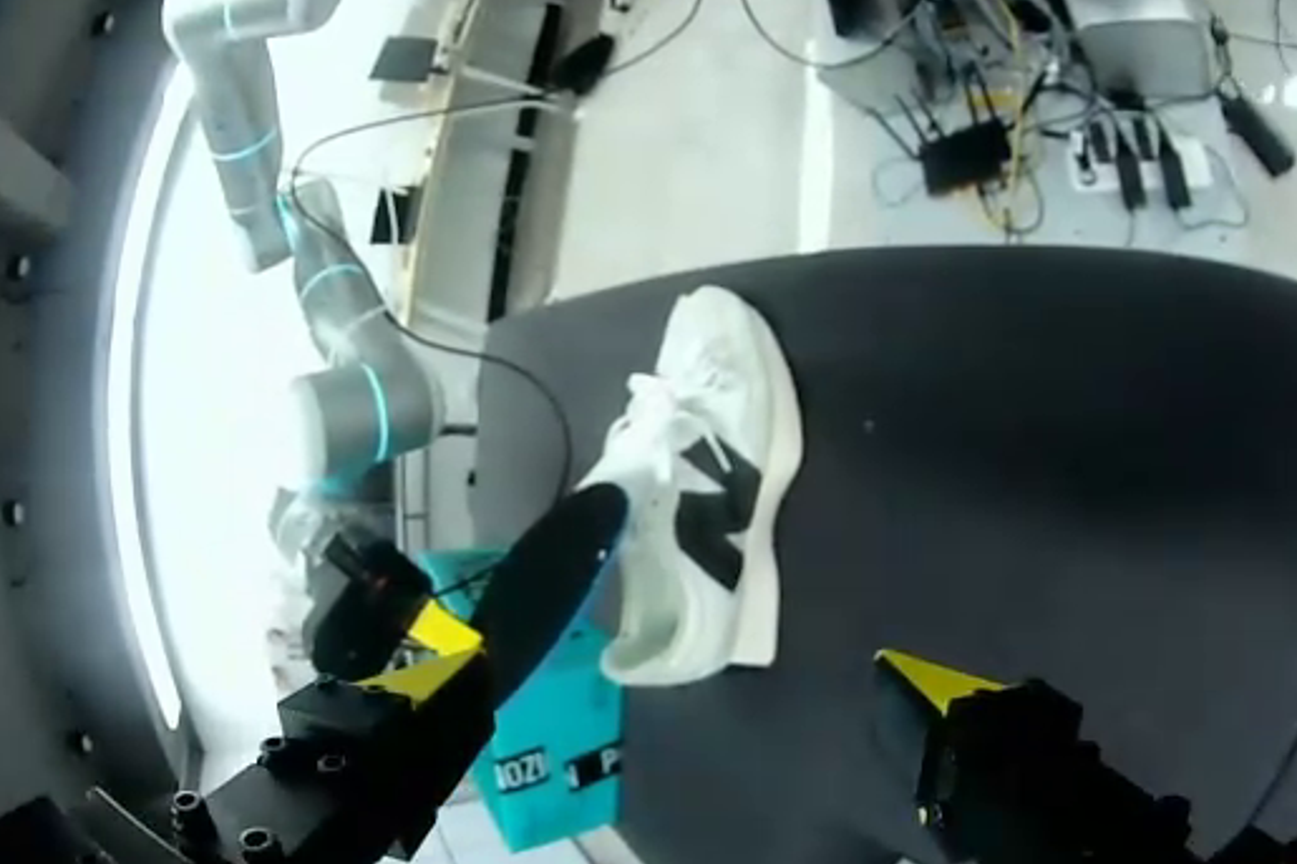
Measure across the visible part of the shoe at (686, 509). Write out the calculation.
Real span ~ 28.1 cm
Endpoints: (663, 684), (717, 287)
Apparent span = sqrt((717 - 663)**2 + (684 - 287)**2) = 401 px
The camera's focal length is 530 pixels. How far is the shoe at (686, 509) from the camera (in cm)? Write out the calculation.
Distance from the camera = focal length * real span / apparent span = 530 * 28.1 / 401 = 37.1 cm
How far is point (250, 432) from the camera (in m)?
2.346
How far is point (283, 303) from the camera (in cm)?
233.1
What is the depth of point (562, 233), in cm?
254.3
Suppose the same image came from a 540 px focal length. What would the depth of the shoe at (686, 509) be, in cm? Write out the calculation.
Distance from the camera = focal length * real span / apparent span = 540 * 28.1 / 401 = 37.8 cm
